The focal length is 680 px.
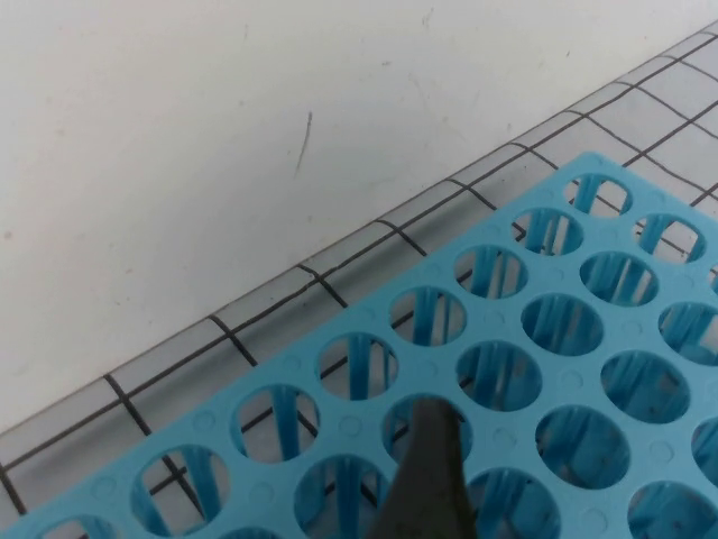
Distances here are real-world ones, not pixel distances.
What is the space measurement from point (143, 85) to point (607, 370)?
0.187 meters

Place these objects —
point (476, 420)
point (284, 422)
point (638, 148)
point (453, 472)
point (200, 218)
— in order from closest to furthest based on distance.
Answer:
point (453, 472)
point (476, 420)
point (284, 422)
point (200, 218)
point (638, 148)

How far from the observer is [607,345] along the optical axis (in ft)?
0.747

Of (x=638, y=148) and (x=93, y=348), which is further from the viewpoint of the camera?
(x=638, y=148)

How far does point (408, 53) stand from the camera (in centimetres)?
31.1

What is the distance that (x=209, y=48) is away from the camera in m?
0.246

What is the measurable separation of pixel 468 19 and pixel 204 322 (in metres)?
0.191

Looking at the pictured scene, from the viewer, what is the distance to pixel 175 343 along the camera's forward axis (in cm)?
32.6

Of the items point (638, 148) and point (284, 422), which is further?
point (638, 148)

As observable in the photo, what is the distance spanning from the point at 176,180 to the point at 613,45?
0.288m

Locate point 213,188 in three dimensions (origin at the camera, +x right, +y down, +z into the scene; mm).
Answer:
(-63, -38, 288)

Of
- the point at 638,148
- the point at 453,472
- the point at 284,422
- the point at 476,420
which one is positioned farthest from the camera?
the point at 638,148

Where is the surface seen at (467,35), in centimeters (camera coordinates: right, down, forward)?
(5.0, -11.6, 32.8)

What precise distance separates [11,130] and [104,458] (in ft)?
0.456

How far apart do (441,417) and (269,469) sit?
0.380 ft

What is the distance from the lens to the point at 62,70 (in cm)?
21.7

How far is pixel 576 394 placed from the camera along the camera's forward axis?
8.51 inches

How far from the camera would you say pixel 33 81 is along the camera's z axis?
213 mm

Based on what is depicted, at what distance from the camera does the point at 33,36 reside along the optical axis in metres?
0.205

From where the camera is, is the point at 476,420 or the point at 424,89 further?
the point at 424,89

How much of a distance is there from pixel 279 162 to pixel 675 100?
0.926 ft

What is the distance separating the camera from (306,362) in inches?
9.34

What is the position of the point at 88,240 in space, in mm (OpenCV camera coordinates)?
(-105, -15, 265)
